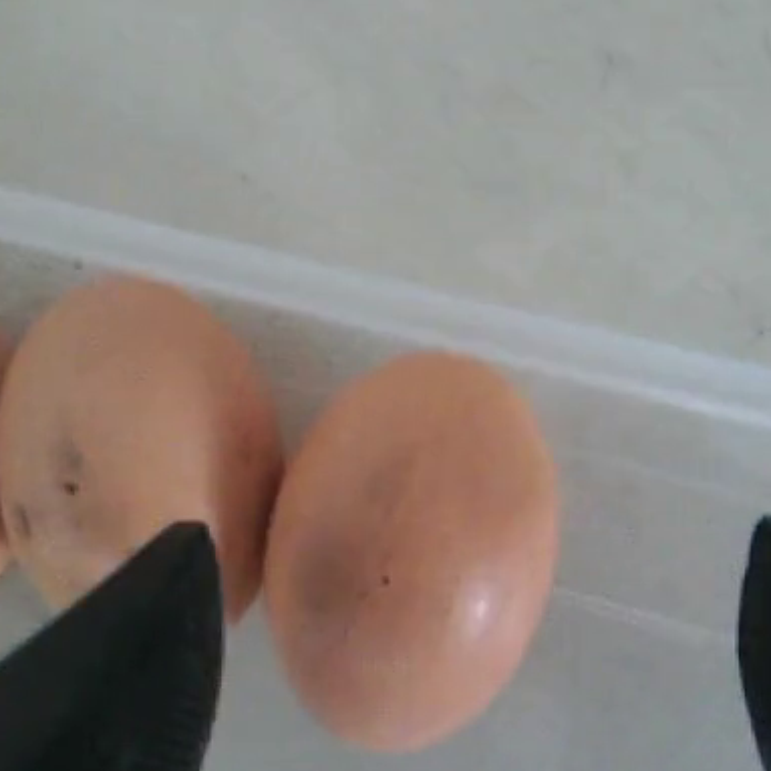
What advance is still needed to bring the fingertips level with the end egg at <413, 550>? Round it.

Still 1cm.

